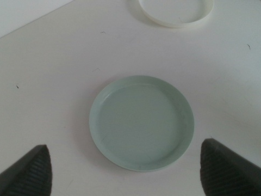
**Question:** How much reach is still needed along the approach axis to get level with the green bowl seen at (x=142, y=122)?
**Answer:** Approx. 31.9 centimeters.

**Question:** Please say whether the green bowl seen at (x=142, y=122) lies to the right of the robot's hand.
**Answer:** Yes

